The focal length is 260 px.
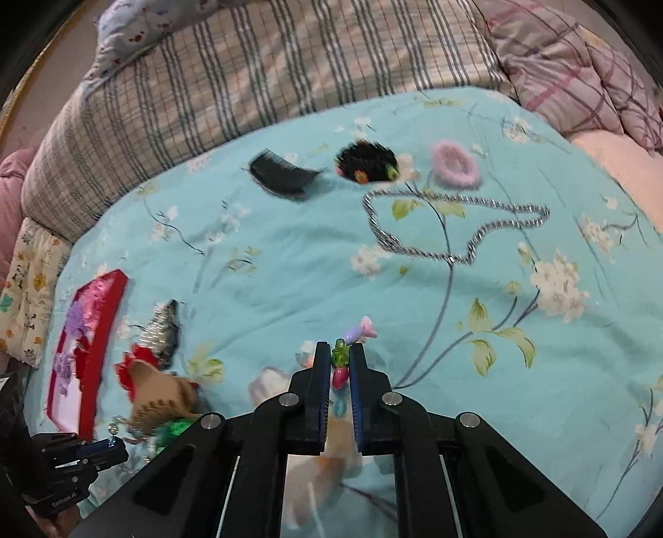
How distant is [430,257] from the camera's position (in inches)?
6.96

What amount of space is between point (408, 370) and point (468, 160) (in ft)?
0.643

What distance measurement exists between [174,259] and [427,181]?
1.118 ft

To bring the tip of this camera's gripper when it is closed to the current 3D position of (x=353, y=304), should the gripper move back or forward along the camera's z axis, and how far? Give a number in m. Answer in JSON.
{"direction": "forward", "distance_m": 0.045}

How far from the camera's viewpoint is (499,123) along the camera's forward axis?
0.249 meters

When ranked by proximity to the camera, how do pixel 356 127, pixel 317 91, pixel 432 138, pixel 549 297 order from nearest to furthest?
pixel 549 297
pixel 432 138
pixel 356 127
pixel 317 91

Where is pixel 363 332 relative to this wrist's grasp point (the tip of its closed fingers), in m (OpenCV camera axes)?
(0.014, -0.009, 0.014)

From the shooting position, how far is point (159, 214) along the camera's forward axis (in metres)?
0.367

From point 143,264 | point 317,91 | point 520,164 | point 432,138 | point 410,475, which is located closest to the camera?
point 410,475

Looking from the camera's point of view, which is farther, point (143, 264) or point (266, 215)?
point (143, 264)

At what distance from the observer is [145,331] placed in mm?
256

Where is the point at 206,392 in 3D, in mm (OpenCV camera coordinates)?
(-102, 85, 167)

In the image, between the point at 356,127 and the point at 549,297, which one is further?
the point at 356,127

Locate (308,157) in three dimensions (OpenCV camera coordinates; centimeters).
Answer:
(-3.7, -16.1, 29.5)

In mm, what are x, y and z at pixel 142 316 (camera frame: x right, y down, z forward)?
(-269, 45, 276)

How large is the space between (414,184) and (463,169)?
51 mm

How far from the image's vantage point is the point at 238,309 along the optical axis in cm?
20.7

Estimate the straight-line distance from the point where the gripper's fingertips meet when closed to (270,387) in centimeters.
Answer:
6.1

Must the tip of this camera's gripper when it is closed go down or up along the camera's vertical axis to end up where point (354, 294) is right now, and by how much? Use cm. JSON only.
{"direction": "up", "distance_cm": 2.9}

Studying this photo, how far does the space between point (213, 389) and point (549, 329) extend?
0.785 feet

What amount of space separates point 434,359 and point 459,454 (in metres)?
0.082

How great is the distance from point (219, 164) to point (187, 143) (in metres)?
0.121

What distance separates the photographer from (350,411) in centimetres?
13.0

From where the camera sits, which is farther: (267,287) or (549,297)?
(267,287)

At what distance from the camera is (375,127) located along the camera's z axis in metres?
0.295

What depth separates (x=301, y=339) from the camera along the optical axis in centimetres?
17.0

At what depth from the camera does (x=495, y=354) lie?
12.5cm
